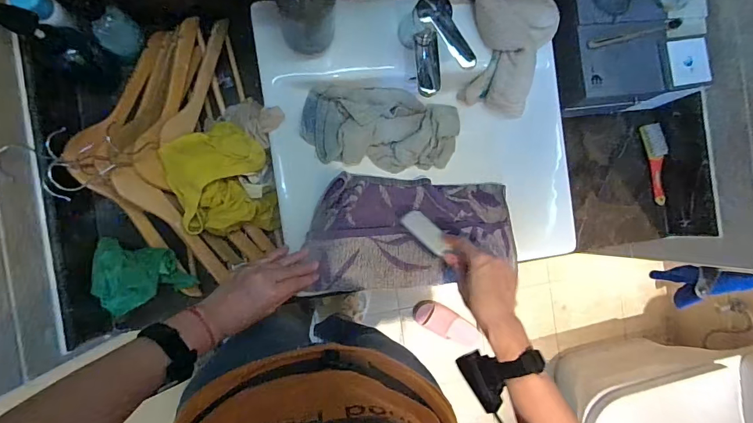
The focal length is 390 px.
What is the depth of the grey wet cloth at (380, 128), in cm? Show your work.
Edges: (300, 118), (456, 141)
True size parallel to the image plane ≈ 25.7 cm
Size in the image = √((456 - 300)² + (141 - 118)²) = 158 px
Distance from the camera = focal length · true size / size in the image = 390 · 25.7 / 158 = 63.4 cm
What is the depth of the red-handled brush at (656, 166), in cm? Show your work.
Edges: (647, 124), (664, 206)
True size parallel to the image plane ≈ 16.9 cm
Size in the image = √((664 - 647)² + (206 - 124)²) = 84 px
Distance from the camera = focal length · true size / size in the image = 390 · 16.9 / 84 = 78.5 cm
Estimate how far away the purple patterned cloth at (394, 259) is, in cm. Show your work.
Edges: (306, 235), (511, 221)
True size parallel to the image plane ≈ 31.3 cm
Size in the image = √((511 - 306)² + (235 - 221)²) = 205 px
Distance from the camera = focal length · true size / size in the image = 390 · 31.3 / 205 = 59.5 cm
